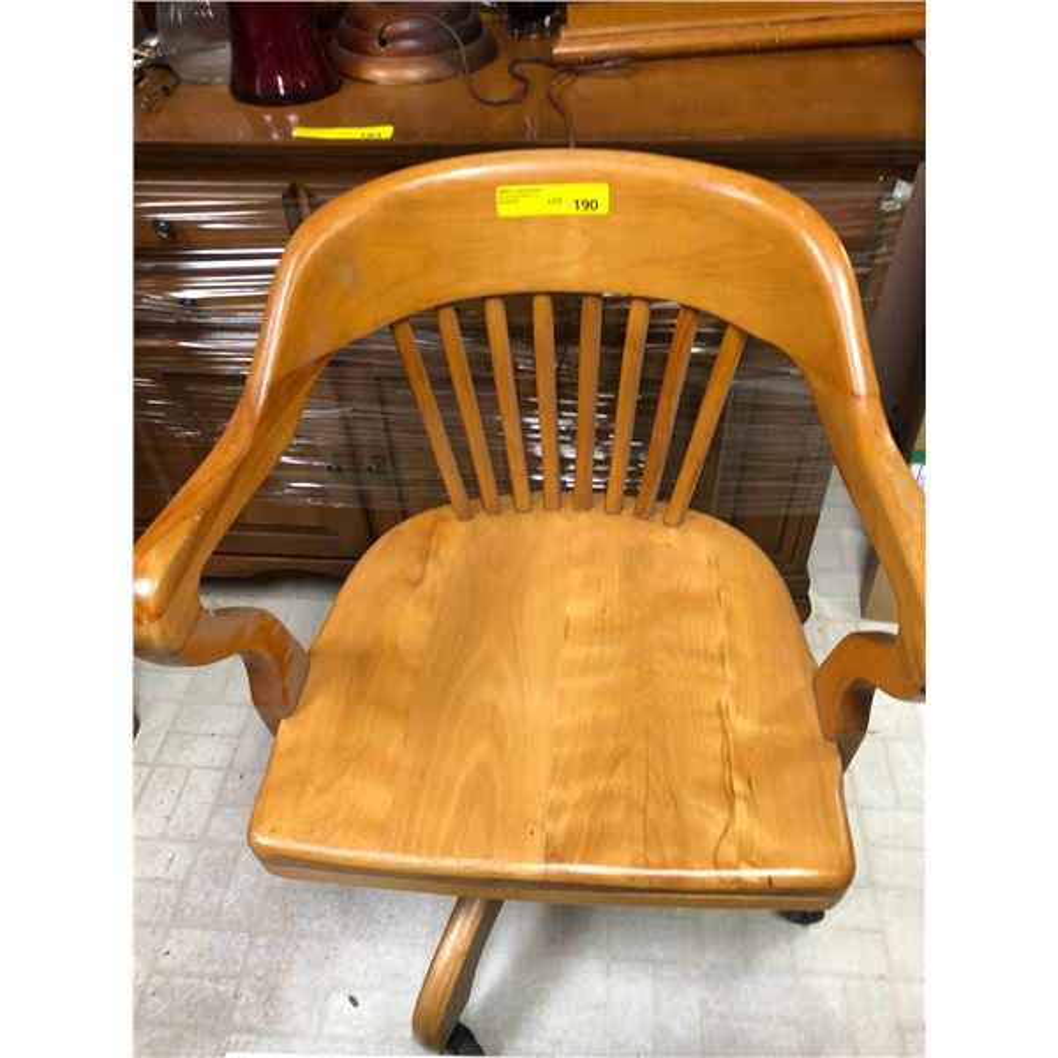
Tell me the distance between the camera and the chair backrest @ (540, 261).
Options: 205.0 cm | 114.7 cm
114.7 cm

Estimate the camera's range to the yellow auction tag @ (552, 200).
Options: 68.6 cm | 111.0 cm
111.0 cm

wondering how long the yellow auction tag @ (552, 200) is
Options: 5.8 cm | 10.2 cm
10.2 cm

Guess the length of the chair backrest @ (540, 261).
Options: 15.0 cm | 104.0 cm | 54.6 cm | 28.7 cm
54.6 cm

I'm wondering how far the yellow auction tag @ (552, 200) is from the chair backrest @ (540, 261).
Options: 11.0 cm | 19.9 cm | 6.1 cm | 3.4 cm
6.1 cm

